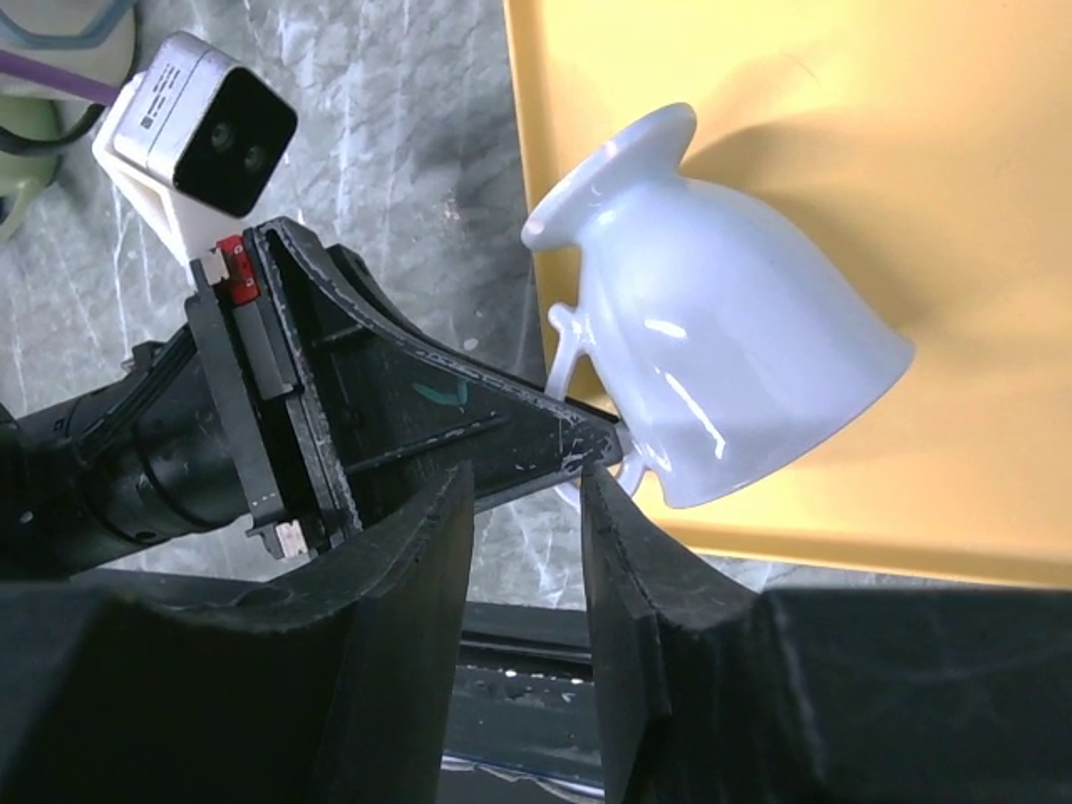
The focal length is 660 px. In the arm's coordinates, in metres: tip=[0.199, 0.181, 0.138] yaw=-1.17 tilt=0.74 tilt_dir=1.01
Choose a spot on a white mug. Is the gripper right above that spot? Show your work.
White mug: at (734, 350)
Going straight down, the gripper lands at: (691, 365)
Offset right in the picture: about 0.032 m
Offset up in the picture: about 0.022 m
Picture right, in the arm's axes = (cos(yaw), sin(yaw)) = (cos(-1.17), sin(-1.17)) = (0.390, -0.921)
Picture up, in the arm's axes = (-sin(yaw), cos(yaw)) = (0.921, 0.390)
Move = offset right * picture right + offset up * picture up = 0.032 * (0.390, -0.921) + 0.022 * (0.921, 0.390) = (0.033, -0.021) m
Target = tip + move = (0.199, 0.181) + (0.033, -0.021) = (0.232, 0.160) m
Length of the move = sqrt(0.033^2 + (-0.021)^2) = 0.039 m
Lined up (within 0.02 m)? 0.039 >= 0.02, so no
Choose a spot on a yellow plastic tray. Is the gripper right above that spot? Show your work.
Yellow plastic tray: at (901, 126)
Going straight down, the gripper lands at: (691, 365)
Offset right in the picture: about 0.063 m
Offset up in the picture: about 0.084 m
Picture right, in the arm's axes = (cos(yaw), sin(yaw)) = (cos(-1.17), sin(-1.17)) = (0.390, -0.921)
Picture up, in the arm's axes = (-sin(yaw), cos(yaw)) = (0.921, 0.390)
Move = offset right * picture right + offset up * picture up = 0.063 * (0.390, -0.921) + 0.084 * (0.921, 0.390) = (0.102, -0.025) m
Target = tip + move = (0.199, 0.181) + (0.102, -0.025) = (0.301, 0.156) m
Length of the move = sqrt(0.102^2 + (-0.025)^2) = 0.105 m
Lined up (within 0.02 m)? 0.105 >= 0.02, so no
